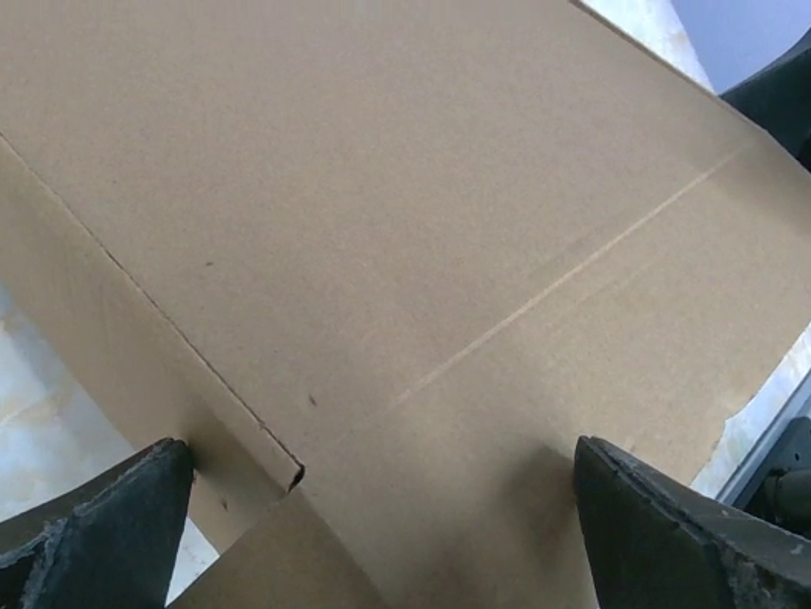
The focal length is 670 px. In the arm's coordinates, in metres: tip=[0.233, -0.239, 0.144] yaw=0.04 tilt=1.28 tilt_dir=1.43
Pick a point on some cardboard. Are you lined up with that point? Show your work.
Cardboard: at (390, 239)
Going straight down, the gripper lands at: (381, 455)
Offset right in the image ≈ 0.000 m
Offset up in the image ≈ 0.055 m
Image right, in the arm's axes = (cos(yaw), sin(yaw)) = (cos(0.04), sin(0.04)) = (0.999, 0.040)
Image up, in the arm's axes = (-sin(yaw), cos(yaw)) = (-0.040, 0.999)
Move = offset right × image right + offset up × image up = 0.000 × (0.999, 0.040) + 0.055 × (-0.040, 0.999) = (-0.002, 0.055) m
New position = tip + move = (0.233, -0.239) + (-0.002, 0.055) = (0.231, -0.184) m
Distance to move = √((-0.002)² + 0.055²) = 0.055 m
Lined up (within 0.02 m)? 0.055 ≥ 0.02, so no
